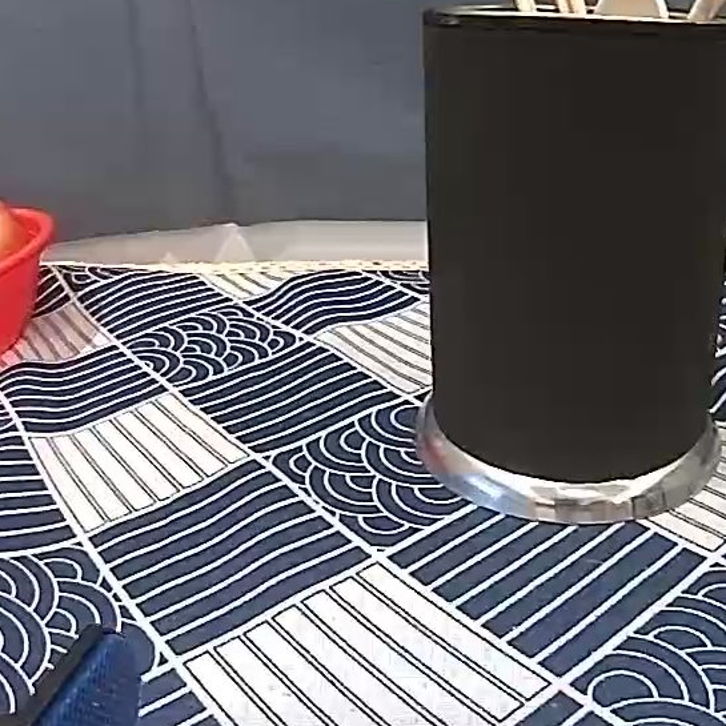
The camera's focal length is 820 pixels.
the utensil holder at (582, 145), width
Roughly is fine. Approximately 4 in.
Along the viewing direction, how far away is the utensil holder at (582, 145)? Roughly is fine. Approximately 9 in.
